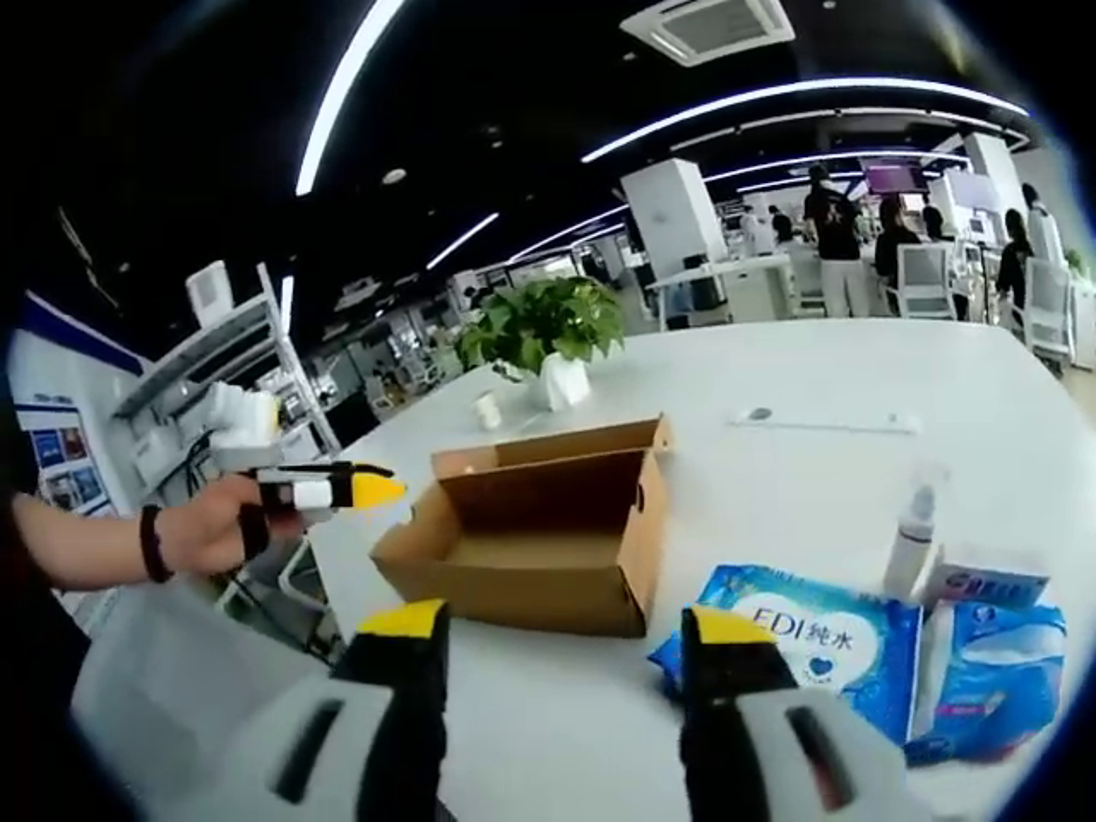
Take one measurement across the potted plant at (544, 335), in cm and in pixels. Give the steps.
Physical size ≈ 28.1 cm
Opposite edges: (512, 380), (586, 279)
Size in pixels = √((586 - 512)² + (380 - 279)²) = 125 px
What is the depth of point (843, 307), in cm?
193.2
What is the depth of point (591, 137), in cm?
313.4
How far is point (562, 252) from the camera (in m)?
5.24
